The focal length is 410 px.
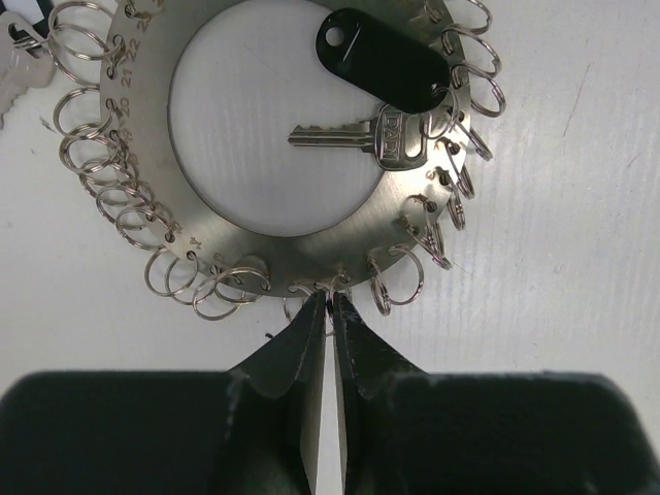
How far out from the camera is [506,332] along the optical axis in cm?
16.7

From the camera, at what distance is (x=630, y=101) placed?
0.134 m

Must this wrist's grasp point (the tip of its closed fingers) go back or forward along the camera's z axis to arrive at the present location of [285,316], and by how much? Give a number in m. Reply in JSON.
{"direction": "forward", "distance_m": 0.026}

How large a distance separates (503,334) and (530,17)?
117 millimetres

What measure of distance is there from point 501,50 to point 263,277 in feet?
0.394

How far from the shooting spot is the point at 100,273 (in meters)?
0.178

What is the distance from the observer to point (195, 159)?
156 millimetres

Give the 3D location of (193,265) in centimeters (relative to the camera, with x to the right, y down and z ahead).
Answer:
(-5.9, 0.5, 17.1)

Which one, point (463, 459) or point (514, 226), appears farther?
point (514, 226)

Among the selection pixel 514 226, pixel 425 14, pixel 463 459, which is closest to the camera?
pixel 463 459

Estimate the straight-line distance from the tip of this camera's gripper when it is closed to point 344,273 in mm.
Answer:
19

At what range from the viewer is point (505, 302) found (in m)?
0.162

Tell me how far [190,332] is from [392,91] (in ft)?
0.435

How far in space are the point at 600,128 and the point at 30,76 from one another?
0.209m

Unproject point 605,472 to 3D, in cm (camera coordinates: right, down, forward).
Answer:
(1.9, 1.5, 2.8)

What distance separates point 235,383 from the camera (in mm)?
33

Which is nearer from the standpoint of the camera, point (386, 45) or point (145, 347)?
point (386, 45)

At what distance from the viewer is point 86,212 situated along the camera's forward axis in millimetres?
169

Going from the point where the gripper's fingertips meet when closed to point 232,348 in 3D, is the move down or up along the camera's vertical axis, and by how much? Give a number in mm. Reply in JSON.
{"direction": "down", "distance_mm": 26}

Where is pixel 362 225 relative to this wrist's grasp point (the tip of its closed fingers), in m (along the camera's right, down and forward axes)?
(0.013, -0.028, 0.008)

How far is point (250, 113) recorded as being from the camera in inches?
5.85

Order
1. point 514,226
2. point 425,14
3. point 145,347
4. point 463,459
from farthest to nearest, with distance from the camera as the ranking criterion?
point 145,347 > point 514,226 > point 425,14 > point 463,459

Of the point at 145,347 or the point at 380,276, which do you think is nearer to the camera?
the point at 380,276

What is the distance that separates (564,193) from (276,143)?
0.107 metres

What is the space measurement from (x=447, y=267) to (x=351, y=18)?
0.315 feet

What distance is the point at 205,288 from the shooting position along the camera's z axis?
0.174 meters

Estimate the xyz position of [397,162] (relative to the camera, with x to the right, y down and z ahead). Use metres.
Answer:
(0.024, -0.033, 0.148)
